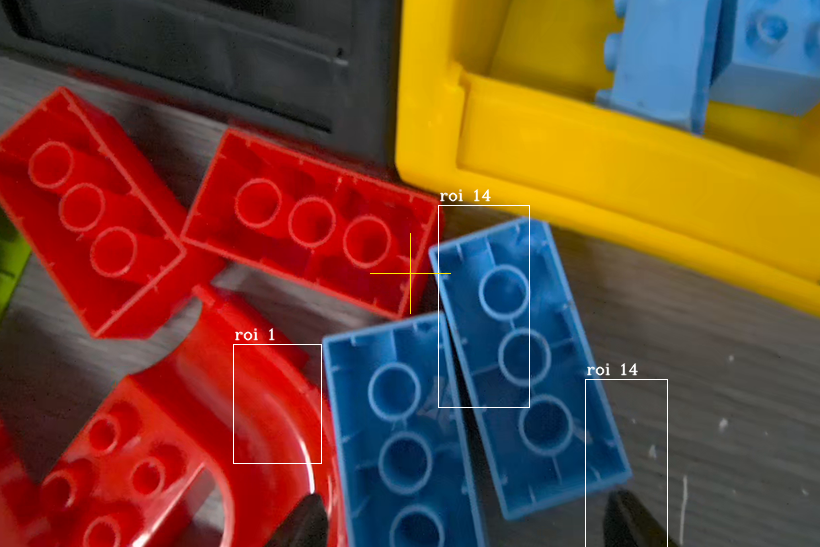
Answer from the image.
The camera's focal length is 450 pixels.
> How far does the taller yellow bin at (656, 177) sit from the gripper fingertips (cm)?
7.9
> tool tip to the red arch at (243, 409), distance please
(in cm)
6.8
